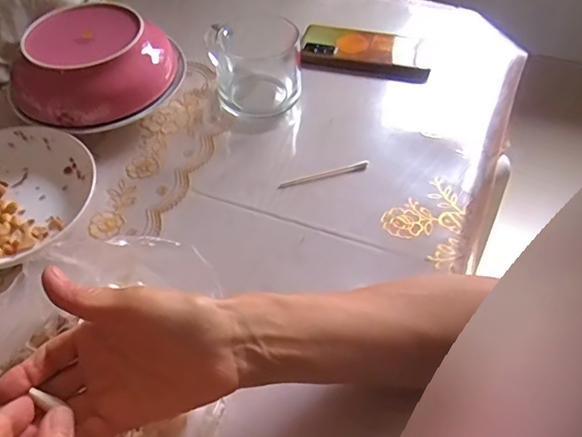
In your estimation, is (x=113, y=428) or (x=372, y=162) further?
(x=372, y=162)

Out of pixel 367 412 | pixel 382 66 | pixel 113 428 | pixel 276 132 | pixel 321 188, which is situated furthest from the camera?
pixel 382 66

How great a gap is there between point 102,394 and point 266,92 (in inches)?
16.56

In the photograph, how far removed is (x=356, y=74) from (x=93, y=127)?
0.32 meters

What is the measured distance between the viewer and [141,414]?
0.28 metres

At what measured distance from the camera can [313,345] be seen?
0.30m

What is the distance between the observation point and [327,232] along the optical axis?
455 mm

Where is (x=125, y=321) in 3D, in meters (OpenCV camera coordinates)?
(-0.092, 0.057, 0.262)

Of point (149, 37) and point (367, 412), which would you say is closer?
point (367, 412)

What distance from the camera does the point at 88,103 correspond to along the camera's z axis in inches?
19.52

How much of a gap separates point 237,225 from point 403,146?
19.3 cm

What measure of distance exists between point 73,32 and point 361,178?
345mm

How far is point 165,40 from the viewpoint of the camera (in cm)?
56.7

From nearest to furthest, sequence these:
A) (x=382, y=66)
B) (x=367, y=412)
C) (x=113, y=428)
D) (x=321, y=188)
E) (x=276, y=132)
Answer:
(x=113, y=428) < (x=367, y=412) < (x=321, y=188) < (x=276, y=132) < (x=382, y=66)

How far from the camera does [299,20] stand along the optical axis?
2.536 feet

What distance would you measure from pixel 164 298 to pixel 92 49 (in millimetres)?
373

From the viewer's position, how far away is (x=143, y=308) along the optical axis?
0.843 ft

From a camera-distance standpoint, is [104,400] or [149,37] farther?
[149,37]

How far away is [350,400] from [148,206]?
0.848 ft

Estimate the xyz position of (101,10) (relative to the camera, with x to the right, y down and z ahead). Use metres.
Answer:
(-0.209, -0.228, 0.533)

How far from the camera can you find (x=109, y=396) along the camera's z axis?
0.28 metres

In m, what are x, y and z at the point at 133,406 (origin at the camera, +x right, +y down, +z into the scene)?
(-0.093, 0.111, 0.278)

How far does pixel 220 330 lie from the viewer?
27.5cm
